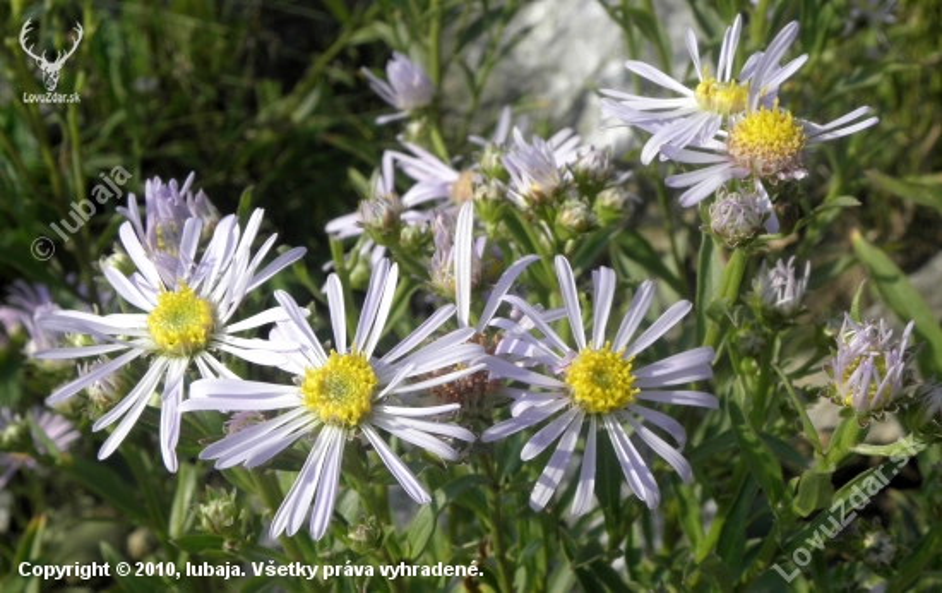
distance from the spent flower head at (869, 369) to the narrow green leaf at (756, 455) (inches): 1
the yellow disc floret at (768, 143) distance from the daisy-like flower at (343, 400) (inches): 3
